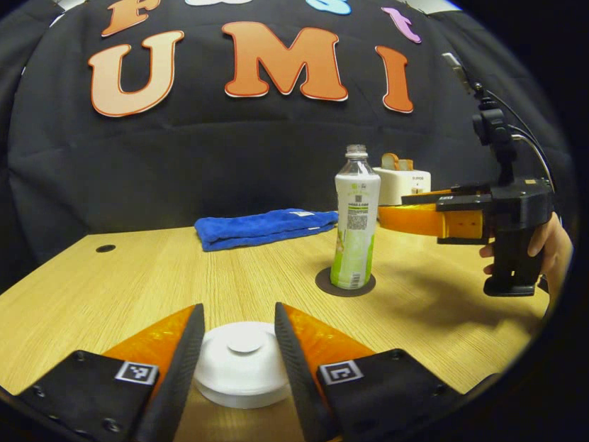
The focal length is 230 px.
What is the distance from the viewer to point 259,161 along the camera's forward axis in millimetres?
622

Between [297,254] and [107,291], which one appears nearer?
[107,291]

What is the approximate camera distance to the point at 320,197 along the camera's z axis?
0.72 metres

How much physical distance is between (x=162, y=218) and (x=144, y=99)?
41.8 cm

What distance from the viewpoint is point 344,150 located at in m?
0.67

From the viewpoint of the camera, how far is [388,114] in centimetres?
65.2

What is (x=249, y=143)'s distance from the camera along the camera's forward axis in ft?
1.95

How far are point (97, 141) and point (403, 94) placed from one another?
40.40 inches

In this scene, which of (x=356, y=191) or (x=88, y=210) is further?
(x=88, y=210)

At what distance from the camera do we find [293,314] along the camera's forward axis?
0.434 ft

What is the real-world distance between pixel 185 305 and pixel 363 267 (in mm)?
271

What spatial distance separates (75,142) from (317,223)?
0.77 meters

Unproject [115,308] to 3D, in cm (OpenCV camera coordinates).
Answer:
(-25.3, 15.7, 23.5)

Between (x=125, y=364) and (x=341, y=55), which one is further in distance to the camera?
(x=341, y=55)

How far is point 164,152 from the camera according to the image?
1.738 feet

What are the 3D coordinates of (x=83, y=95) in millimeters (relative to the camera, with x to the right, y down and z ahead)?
(-584, -435, 344)

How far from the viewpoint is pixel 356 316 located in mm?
271

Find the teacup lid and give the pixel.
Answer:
(243, 372)
